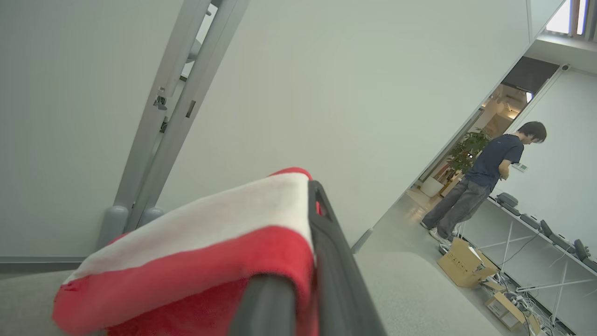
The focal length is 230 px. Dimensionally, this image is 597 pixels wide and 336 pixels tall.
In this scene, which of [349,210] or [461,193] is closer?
[349,210]

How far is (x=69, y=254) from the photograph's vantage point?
470mm

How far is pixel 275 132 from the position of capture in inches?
21.31

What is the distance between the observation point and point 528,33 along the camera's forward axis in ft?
2.595

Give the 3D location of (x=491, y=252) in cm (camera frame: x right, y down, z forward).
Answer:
(233.2, 81.7, 269.2)

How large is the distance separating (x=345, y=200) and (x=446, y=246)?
2.039 metres

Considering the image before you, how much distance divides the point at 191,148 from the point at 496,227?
354.8cm

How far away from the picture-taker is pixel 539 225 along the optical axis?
2369 mm

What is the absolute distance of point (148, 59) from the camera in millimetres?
355

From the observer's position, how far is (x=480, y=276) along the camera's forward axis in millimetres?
1799

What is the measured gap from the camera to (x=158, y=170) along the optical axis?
0.464 meters

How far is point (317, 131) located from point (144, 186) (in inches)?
16.30

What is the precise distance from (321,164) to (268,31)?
0.363 metres

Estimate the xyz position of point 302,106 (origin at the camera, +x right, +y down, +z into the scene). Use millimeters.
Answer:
(9, -182, 534)

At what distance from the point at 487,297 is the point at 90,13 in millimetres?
2712

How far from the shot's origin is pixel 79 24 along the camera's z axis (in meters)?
0.293

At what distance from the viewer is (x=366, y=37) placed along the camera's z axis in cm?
50.5

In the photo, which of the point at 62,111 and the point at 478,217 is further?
the point at 478,217

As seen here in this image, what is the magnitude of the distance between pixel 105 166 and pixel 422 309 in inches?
27.81

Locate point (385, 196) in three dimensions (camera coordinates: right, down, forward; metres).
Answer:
(0.368, 0.048, 0.975)

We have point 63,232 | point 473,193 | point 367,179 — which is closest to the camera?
point 63,232

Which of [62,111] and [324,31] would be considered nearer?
[62,111]

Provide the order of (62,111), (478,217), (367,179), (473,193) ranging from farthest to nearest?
1. (478,217)
2. (473,193)
3. (367,179)
4. (62,111)
